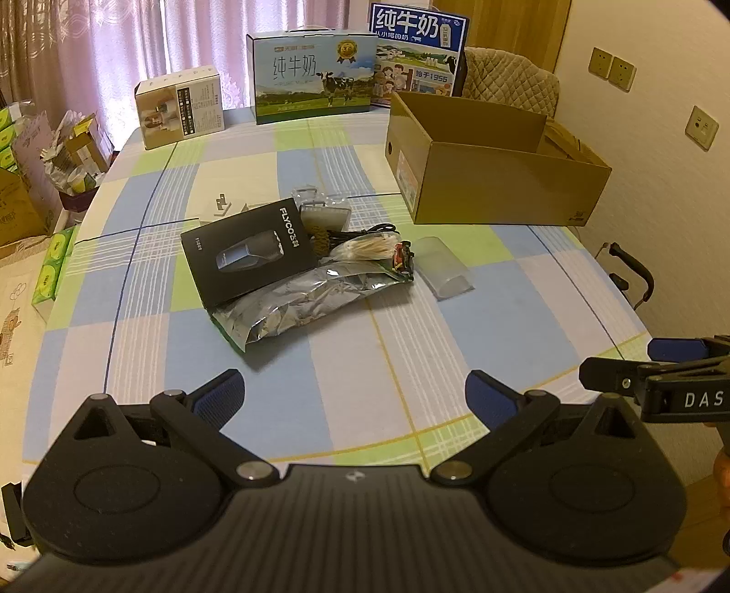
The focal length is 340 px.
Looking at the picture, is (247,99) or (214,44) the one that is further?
(247,99)

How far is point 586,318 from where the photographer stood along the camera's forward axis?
37.0cm

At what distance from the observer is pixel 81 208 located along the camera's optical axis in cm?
89.2

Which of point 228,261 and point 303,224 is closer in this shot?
point 228,261

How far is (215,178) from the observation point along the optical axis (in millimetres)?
514

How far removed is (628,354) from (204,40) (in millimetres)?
1785

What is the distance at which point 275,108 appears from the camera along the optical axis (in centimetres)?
64.7

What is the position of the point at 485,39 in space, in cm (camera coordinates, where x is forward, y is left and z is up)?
(72.0, -36.6, 71.1)

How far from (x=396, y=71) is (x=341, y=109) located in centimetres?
17.0

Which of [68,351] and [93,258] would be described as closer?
[68,351]

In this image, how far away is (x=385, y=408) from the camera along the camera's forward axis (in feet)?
0.94

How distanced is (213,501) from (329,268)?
269 millimetres

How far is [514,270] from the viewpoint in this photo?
41.6 centimetres

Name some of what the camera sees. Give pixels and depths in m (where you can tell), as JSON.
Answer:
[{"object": "crumpled silver foil bag", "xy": [297, 305], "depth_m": 0.301}, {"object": "clear plastic cover", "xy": [445, 267]}, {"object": "cardboard box", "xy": [497, 178], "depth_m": 0.413}, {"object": "black flyco box", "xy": [248, 248], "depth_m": 0.319}, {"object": "table", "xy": [319, 378], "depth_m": 0.300}]

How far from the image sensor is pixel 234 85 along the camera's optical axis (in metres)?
1.34

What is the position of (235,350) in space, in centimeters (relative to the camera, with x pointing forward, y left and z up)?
(31.1, 11.6, -5.7)

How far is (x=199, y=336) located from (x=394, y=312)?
0.20 metres

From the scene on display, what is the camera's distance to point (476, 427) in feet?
0.90
